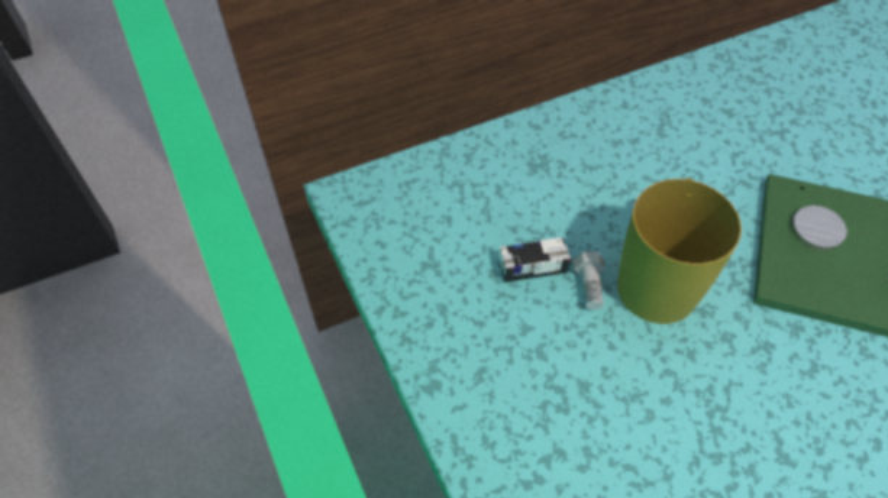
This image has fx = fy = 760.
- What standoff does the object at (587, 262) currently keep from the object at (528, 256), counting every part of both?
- roughly 4 millimetres
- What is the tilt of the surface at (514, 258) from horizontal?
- roughly 1°
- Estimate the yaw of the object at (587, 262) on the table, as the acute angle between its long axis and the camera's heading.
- roughly 0°
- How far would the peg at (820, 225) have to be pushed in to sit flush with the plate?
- roughly 8 millimetres
